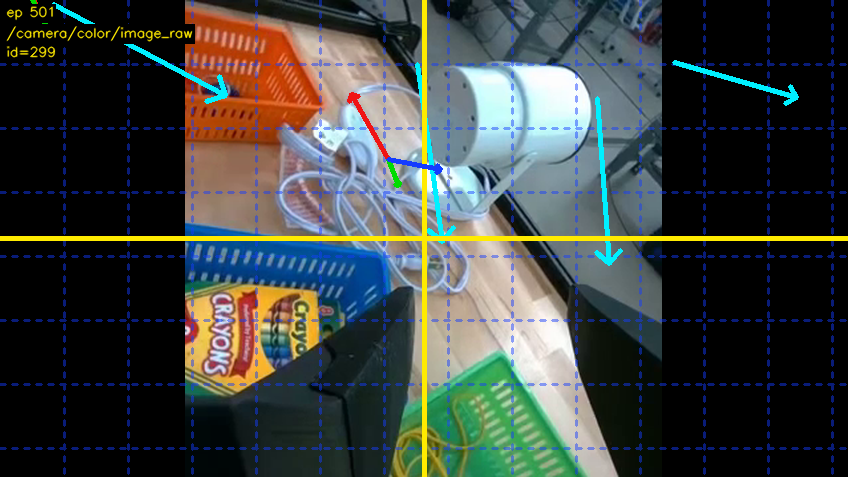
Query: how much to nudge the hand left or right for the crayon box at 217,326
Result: left by 0.150 m
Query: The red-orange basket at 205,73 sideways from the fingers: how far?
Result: left by 0.250 m
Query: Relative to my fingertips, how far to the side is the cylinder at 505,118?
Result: right by 0.028 m
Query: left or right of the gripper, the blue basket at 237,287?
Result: left
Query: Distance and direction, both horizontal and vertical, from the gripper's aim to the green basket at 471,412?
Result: left by 0.004 m / down by 0.189 m
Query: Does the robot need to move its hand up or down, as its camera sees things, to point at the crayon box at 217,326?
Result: down
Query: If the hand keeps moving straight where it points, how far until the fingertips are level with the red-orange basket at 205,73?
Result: ~0.333 m
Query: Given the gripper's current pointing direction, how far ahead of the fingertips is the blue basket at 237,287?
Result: ~0.143 m
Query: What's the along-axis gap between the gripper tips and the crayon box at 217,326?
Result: ~0.117 m
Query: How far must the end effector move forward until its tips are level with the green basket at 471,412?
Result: ~0.171 m
